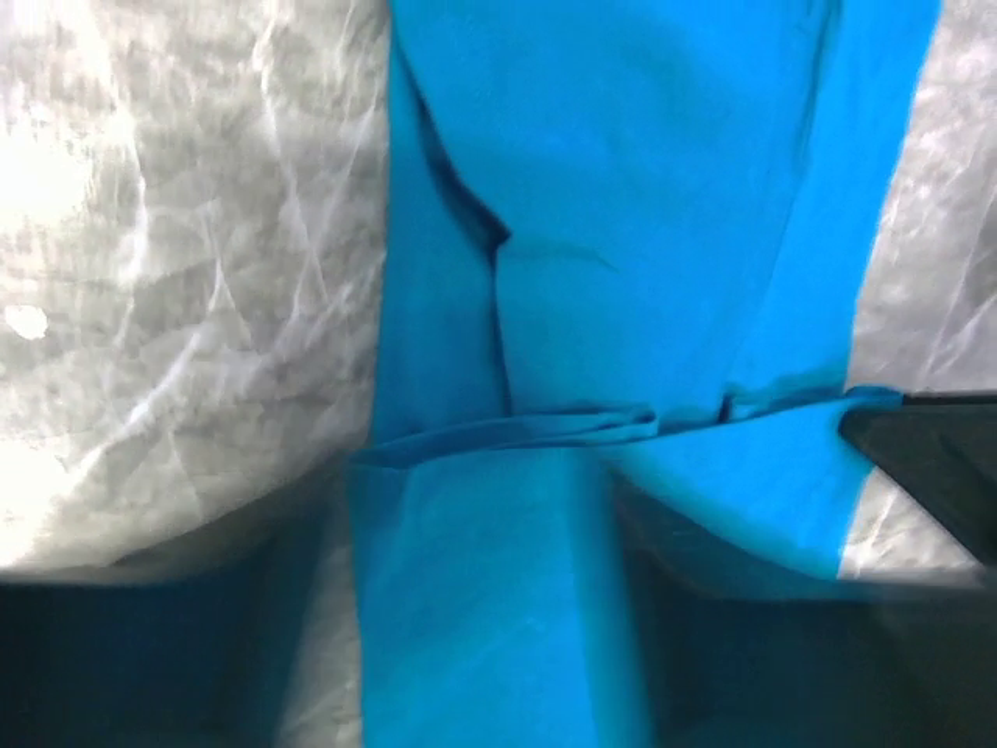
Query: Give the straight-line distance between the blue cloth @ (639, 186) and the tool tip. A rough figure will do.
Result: About 10 centimeters straight-line.
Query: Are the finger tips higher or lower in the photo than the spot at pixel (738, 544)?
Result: In the photo, the finger tips appear higher than the spot at pixel (738, 544).
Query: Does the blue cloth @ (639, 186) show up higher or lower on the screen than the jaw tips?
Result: The blue cloth @ (639, 186) is higher in the picture.
